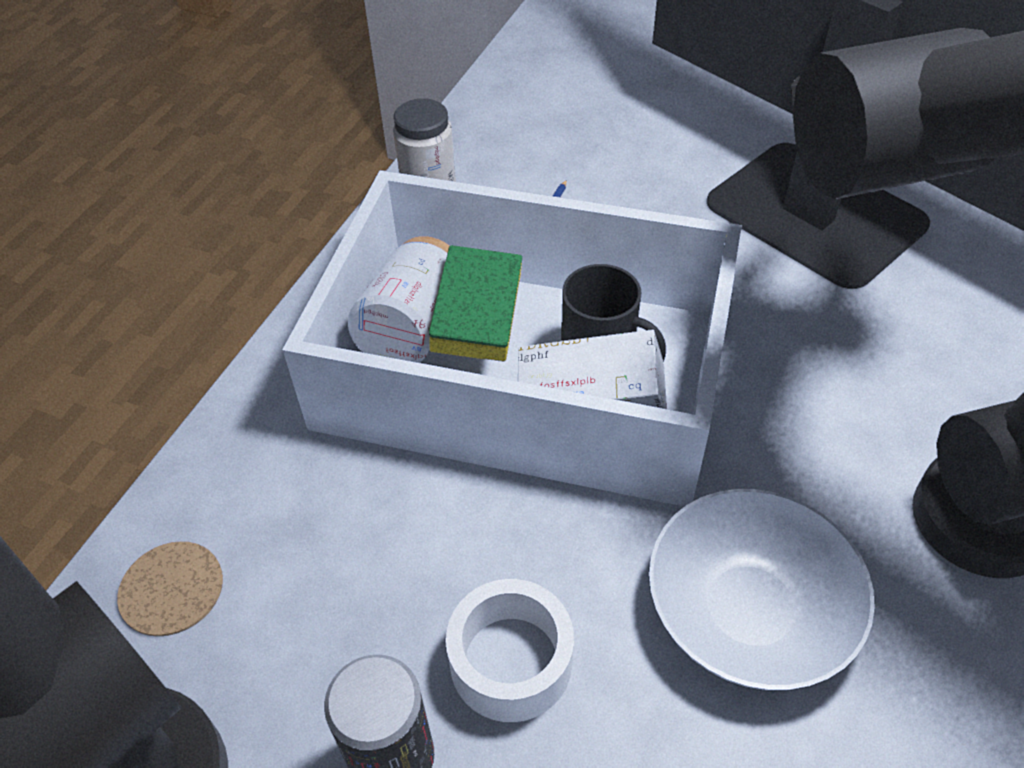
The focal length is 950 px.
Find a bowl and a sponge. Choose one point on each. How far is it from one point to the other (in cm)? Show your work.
Bowl: pixel (761, 589), depth ~ 82.1 cm
Sponge: pixel (476, 303), depth ~ 89.5 cm
Gap across the image ~ 35.4 cm
Depth gap = 89.5 - 82.1 = 7.4 cm
Total distance = sqrt(gap across the image**2 + depth gap**2) = sqrt(35.4**2 + 7.4**2) = 36.2 cm
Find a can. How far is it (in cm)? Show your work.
Position in the image: (379, 715)
Opposite edges: (329, 728), (423, 705)
Size in the image = sqrt((423 - 329)**2 + (728 - 705)**2) = 97 px
True size ~ 6.4 cm
Depth = focal length * true size / size in the image = 950 * 6.4 / 97 = 62.7 cm
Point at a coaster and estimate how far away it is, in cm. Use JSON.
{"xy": [170, 588], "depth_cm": 83.4}
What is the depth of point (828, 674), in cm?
73.0
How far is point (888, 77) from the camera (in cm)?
57.2
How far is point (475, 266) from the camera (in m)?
0.921
